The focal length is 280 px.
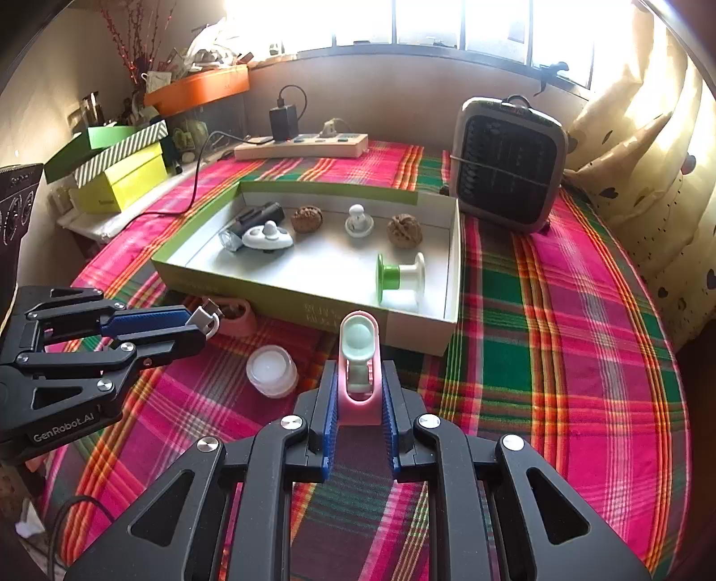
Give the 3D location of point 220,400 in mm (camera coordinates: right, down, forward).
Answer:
(-83, 62, 147)

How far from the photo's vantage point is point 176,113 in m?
0.43

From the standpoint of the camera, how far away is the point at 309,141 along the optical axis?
0.42 meters

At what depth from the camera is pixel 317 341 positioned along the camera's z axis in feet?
0.58

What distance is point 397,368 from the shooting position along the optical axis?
0.528 feet

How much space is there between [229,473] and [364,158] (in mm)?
449

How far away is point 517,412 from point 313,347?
0.441 ft

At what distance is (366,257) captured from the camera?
0.23 meters

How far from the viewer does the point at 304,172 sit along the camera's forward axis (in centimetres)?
37.1

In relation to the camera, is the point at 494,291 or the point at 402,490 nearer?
the point at 402,490

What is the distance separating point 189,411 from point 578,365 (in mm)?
269

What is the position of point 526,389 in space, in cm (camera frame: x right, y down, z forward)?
(10.9, 5.7, 14.4)

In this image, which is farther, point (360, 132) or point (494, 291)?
point (360, 132)

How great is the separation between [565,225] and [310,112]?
579 mm

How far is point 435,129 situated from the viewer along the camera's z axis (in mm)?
479

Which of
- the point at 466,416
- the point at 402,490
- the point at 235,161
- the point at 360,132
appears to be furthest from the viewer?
the point at 360,132

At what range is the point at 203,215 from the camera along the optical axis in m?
0.24
